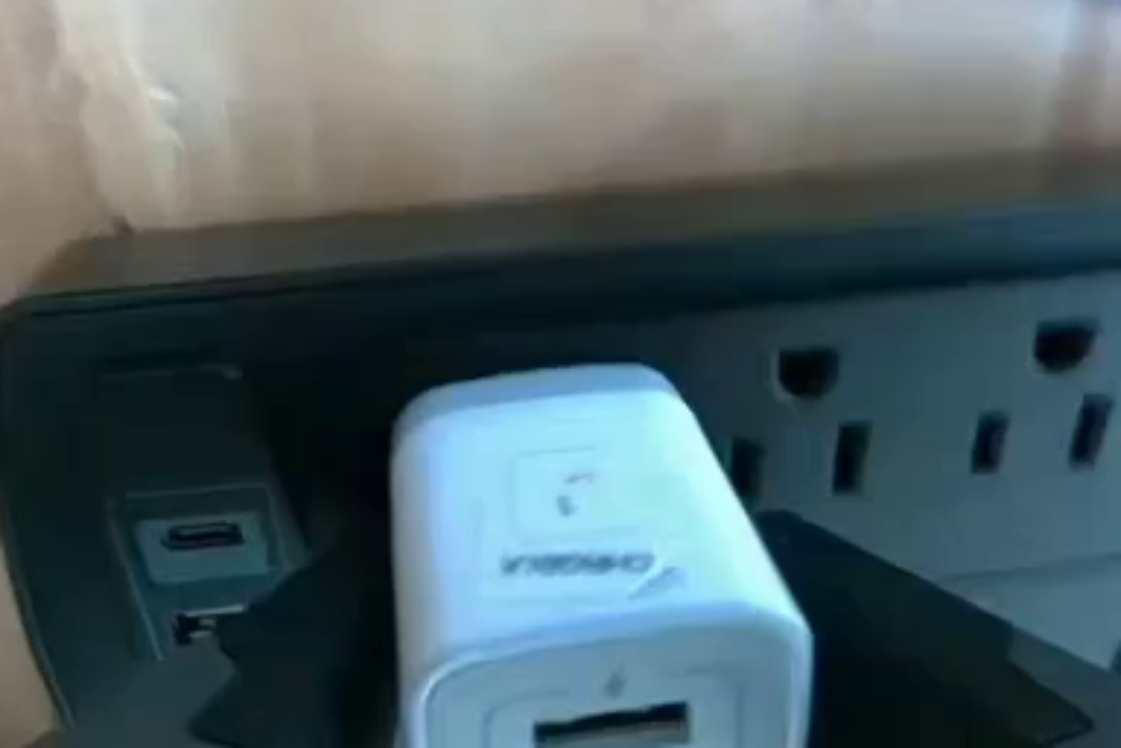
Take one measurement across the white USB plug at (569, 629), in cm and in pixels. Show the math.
Real span ~ 3.1 cm
Endpoints: (400, 650), (788, 602)
Span in the image = sqrt((788 - 400)**2 + (650 - 602)**2) = 391 px
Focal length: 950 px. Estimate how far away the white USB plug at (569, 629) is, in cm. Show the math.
Distance = focal length * real span / span in the image = 950 * 3.1 / 391 = 7.5 cm
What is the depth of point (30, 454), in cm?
10.1
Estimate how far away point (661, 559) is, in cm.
7.7
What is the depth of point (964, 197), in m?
0.112
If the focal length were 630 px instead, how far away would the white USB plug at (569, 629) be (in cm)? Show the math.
Distance = focal length * real span / span in the image = 630 * 3.1 / 391 = 5.0 cm
